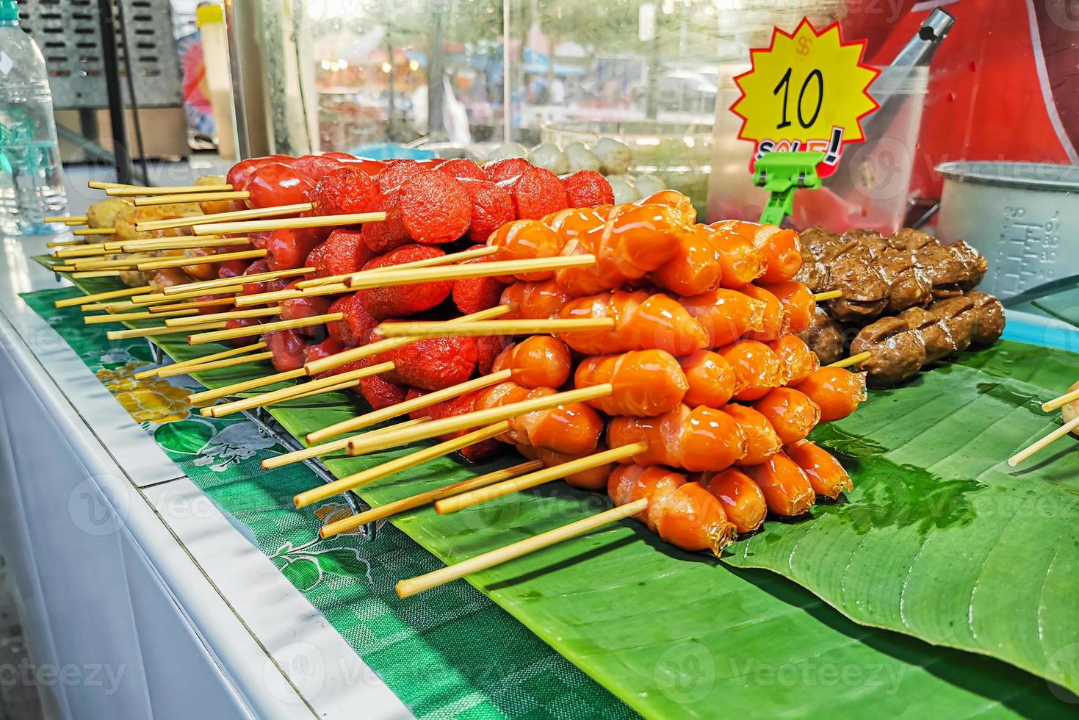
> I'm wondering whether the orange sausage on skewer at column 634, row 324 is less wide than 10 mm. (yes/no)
No
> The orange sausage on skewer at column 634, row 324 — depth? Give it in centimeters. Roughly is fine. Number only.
39
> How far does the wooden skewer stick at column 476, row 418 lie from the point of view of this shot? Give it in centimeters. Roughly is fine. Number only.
35
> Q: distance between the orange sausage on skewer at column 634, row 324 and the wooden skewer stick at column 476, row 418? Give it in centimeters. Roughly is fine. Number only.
8
